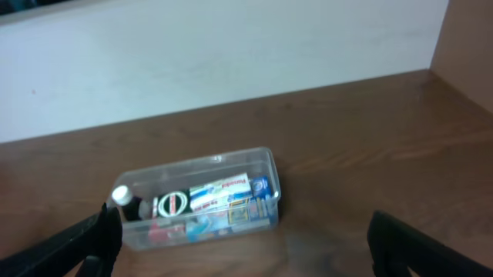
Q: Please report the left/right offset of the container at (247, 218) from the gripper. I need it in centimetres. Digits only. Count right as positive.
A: 0.4
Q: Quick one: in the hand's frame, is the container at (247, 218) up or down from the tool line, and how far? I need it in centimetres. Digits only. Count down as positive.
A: 23.8
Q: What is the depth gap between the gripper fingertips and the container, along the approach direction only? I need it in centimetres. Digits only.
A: 26.7
